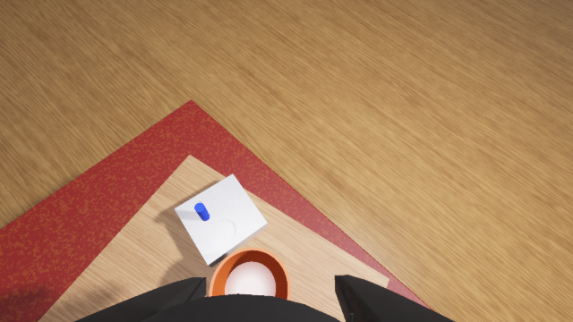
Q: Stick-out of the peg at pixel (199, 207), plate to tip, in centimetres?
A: 4.4 cm
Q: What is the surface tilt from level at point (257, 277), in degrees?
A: 0°
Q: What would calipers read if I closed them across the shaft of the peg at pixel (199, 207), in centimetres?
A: 1.1 cm
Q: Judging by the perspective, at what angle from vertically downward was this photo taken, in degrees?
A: 27°
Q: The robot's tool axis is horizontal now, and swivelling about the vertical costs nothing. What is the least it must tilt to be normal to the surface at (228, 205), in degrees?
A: 90°
